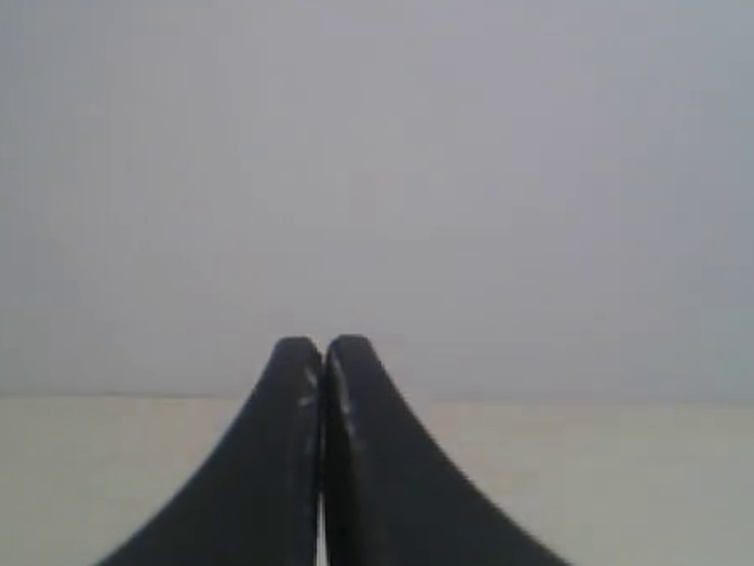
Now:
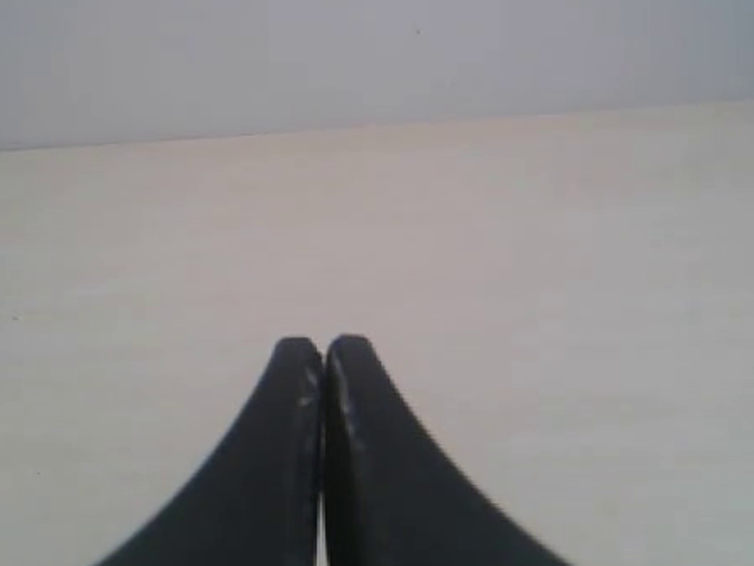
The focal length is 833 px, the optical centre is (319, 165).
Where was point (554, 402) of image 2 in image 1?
out of view
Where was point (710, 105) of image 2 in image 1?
out of view
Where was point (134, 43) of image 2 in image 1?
[332, 312]
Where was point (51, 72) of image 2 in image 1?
[256, 332]
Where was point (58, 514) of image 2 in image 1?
out of view
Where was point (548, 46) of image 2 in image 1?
[744, 342]
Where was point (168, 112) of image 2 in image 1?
hidden
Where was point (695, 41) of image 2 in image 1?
out of view
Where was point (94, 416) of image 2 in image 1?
out of view
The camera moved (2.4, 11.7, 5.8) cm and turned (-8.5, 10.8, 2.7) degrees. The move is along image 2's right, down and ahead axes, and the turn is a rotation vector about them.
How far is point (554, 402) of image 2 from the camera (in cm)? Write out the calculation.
Match in image 1: out of view, so can't triangulate
Depth ≈ 40.4 cm
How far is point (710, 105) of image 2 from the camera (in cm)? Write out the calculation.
Match in image 1: out of view, so can't triangulate
Depth ≈ 69.4 cm
